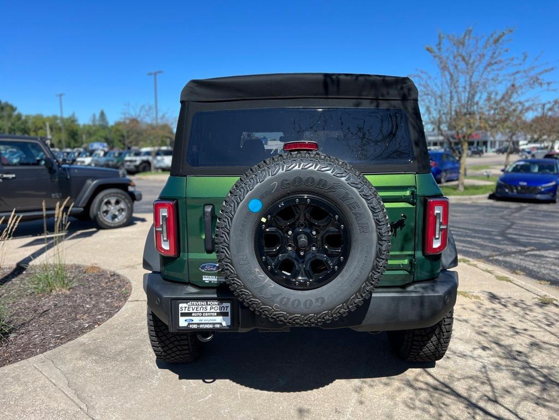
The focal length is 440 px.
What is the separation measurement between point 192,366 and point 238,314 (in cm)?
97

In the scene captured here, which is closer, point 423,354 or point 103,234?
point 423,354

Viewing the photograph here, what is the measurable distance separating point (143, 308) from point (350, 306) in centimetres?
275

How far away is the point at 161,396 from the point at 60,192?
639 cm

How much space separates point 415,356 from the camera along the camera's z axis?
322 centimetres

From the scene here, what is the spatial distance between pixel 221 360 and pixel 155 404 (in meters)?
0.72

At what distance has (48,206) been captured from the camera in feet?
26.6

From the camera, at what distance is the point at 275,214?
7.91ft

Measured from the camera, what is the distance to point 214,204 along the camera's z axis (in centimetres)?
271

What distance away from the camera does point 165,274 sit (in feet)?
9.45

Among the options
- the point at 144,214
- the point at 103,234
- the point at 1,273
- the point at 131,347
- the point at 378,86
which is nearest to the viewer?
the point at 378,86

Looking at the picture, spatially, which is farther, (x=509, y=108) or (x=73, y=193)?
(x=509, y=108)

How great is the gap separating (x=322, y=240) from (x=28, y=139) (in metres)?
7.42

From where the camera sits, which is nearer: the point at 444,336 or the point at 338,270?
the point at 338,270

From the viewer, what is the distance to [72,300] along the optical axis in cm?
477

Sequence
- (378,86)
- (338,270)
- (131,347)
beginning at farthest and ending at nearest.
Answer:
(131,347)
(378,86)
(338,270)

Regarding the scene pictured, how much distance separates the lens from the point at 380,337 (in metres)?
3.89

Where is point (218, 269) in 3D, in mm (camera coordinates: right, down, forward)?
(-383, 369, 2727)

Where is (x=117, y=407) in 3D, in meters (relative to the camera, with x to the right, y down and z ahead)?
(-1.03, 1.25, 2.79)

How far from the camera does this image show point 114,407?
109 inches

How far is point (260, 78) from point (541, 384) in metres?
2.83

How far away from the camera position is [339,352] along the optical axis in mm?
3570

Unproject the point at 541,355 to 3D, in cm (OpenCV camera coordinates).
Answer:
(206, 114, 343)
